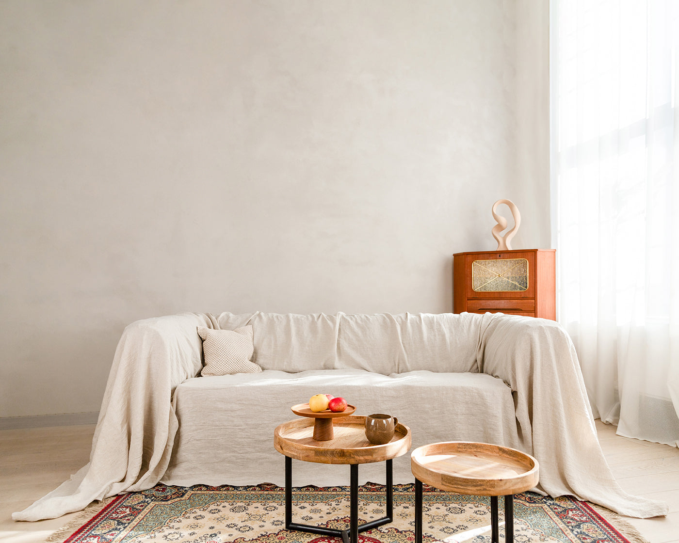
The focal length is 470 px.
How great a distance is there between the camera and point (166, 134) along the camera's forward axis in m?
3.51

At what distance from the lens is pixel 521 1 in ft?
13.2

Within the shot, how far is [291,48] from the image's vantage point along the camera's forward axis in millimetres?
3715

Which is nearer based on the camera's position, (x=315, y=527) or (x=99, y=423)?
(x=315, y=527)

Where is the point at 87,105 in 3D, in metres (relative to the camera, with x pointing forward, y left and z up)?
(3.42, 1.84, 1.20)

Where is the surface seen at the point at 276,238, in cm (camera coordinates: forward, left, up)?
(363, 49, 26)

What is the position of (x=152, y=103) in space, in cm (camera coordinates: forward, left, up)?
(350, 139, 125)

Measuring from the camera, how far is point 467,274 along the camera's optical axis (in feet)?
11.9

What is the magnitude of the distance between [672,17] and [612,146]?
78cm

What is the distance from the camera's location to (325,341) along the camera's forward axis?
115 inches

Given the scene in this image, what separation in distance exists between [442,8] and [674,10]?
1.77 meters

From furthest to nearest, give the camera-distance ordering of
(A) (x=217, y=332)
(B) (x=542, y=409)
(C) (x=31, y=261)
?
(C) (x=31, y=261), (A) (x=217, y=332), (B) (x=542, y=409)

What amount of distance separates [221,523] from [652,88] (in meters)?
3.34

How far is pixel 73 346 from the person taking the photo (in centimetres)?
335

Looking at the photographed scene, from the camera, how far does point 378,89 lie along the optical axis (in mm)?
3828

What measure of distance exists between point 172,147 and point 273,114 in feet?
2.63

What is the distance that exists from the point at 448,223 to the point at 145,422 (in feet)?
8.89

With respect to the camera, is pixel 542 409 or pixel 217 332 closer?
pixel 542 409

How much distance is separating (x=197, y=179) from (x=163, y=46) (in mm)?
1029

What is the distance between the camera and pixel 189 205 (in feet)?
11.5

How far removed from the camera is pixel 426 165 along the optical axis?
153 inches

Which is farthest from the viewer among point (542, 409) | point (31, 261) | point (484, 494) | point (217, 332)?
point (31, 261)
